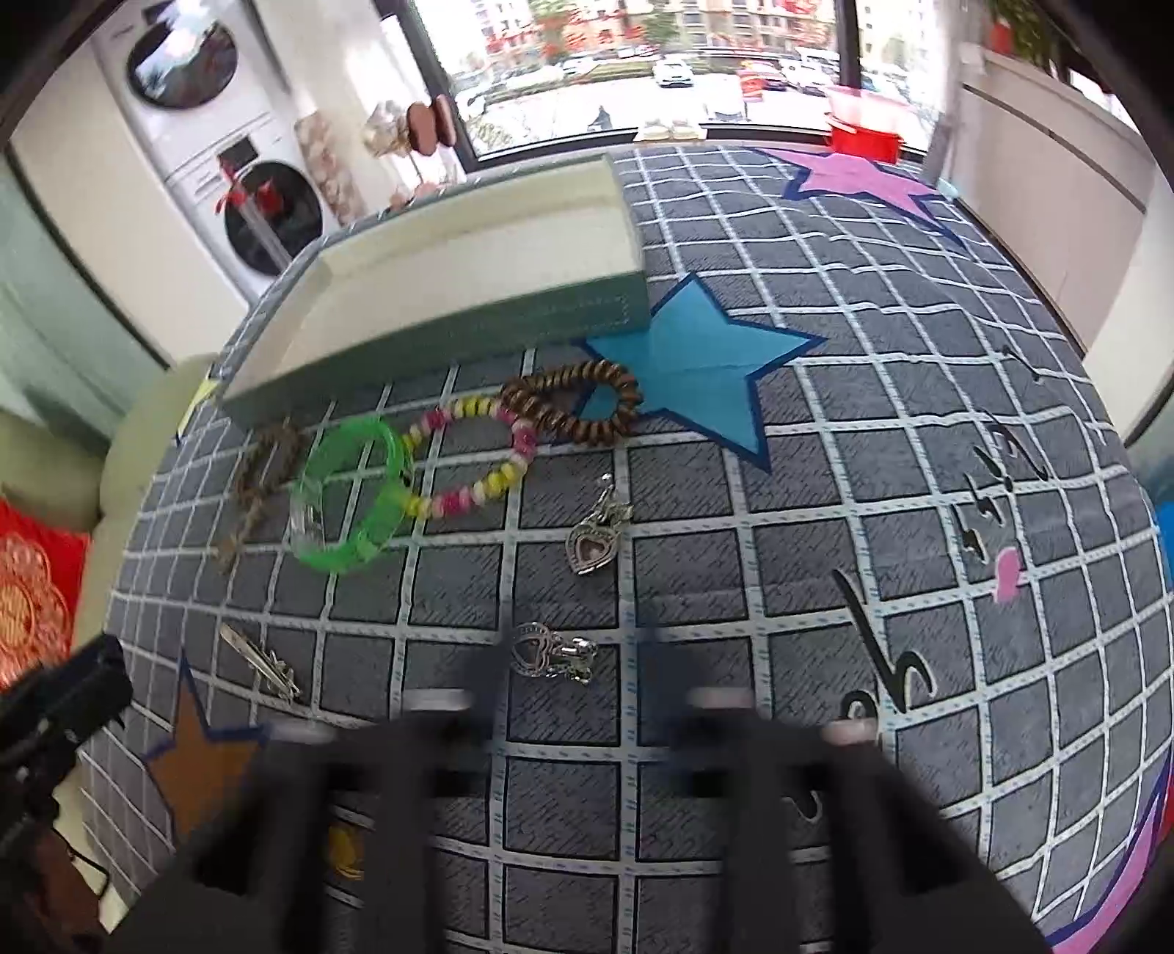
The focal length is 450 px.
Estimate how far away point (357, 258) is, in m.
0.34
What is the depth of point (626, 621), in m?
0.15
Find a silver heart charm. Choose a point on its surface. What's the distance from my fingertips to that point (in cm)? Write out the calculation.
Where the fingertips would meet: at (578, 625), depth ≈ 12.9 cm
Silver heart charm: at (547, 652), depth ≈ 14.6 cm
Ahead = object depth − fingertip depth = 14.6 − 12.9 = 1.7 cm
Right of the fingertips ≈ -1.0 cm
Down from the fingertips ≈ 1.4 cm
Straight-line distance = √(ahead² + right² + down²) = √(1.7² + (-1.0)² + 1.4²) = 2.4 cm
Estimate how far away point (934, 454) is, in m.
0.14
